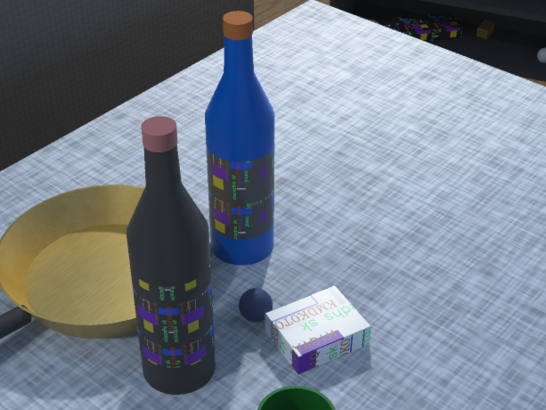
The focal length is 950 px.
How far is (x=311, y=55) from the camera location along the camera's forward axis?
4.926 ft

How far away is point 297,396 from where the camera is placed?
856mm

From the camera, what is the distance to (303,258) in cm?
112.3

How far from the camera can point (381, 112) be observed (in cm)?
137.3

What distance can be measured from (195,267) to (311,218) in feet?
1.114

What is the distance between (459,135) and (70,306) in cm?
59.7

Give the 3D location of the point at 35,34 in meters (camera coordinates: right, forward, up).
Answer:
(-0.350, 1.395, 0.251)

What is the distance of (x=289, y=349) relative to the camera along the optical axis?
3.221ft

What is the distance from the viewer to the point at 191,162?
127.4 cm

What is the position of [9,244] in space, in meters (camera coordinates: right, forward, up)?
(-0.303, 1.085, -0.046)

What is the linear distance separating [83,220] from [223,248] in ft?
0.604

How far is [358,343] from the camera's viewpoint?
3.293 feet

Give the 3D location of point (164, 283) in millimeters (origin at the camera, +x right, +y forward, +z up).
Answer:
(-99, 864, -72)

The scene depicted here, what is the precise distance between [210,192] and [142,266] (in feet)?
0.752

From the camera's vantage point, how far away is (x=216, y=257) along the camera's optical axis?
44.26 inches

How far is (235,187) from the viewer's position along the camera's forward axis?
1.042m
